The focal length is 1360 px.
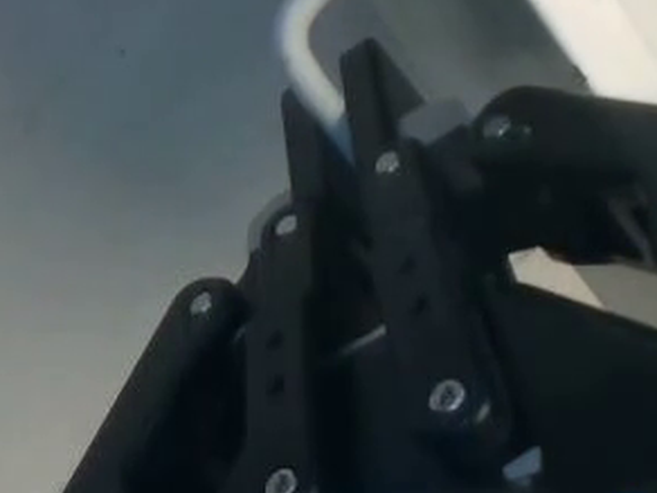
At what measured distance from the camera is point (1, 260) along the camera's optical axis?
0.53 metres

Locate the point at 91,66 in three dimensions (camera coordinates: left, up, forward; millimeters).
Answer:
(90, 69, 520)

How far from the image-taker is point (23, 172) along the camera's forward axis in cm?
52.1

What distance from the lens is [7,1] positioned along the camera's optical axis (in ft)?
1.65

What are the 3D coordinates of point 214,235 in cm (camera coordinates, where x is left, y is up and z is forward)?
(4.6, 0.5, 55.3)

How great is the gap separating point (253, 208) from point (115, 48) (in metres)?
0.09

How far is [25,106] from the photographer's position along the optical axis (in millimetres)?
516

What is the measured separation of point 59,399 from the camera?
0.55 meters

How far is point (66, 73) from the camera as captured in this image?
0.52 metres

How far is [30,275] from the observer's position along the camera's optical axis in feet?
1.75

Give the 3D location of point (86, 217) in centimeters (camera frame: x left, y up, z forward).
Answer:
(9.5, 1.2, 53.4)

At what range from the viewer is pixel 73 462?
1.832 feet

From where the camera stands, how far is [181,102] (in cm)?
53.4
